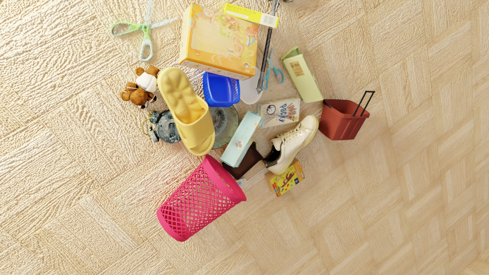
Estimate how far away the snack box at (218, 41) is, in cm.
91.8
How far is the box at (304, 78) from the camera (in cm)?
112.0
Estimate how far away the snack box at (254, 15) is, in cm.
93.5
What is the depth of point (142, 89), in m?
0.870
